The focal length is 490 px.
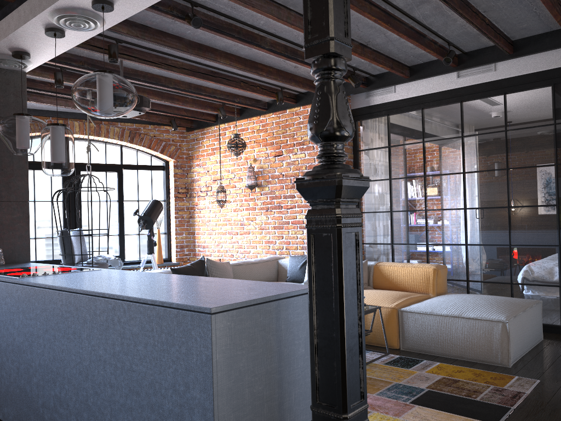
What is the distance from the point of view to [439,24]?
4.09 meters

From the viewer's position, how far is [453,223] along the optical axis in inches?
202

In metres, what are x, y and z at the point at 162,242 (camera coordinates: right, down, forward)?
(-10.71, 2.57, 44.08)

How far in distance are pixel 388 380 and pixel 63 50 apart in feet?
10.8

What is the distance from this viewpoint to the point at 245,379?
1.72 m

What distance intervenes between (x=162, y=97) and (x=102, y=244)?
39534 mm

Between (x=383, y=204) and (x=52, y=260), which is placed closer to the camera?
(x=383, y=204)

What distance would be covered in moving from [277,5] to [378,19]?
0.77 meters

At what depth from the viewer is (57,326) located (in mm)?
2338

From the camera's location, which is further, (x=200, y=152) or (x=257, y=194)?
(x=200, y=152)

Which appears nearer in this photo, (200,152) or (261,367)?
(261,367)

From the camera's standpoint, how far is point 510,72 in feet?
15.5

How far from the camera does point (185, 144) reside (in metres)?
7.70

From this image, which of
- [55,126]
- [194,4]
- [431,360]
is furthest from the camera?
[431,360]

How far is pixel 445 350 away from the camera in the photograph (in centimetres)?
385

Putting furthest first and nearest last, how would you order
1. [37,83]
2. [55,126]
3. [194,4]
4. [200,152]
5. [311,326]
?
1. [200,152]
2. [37,83]
3. [194,4]
4. [55,126]
5. [311,326]

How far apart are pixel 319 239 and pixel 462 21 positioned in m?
3.21

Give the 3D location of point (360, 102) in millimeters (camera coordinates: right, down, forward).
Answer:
(957, -1330, 5833)

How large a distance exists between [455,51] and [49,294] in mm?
4202

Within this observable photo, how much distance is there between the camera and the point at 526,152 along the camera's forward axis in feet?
15.3

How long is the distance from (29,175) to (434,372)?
141 feet

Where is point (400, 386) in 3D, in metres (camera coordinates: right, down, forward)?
(0.79, 1.14, 3.19)

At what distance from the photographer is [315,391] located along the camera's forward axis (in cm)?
168
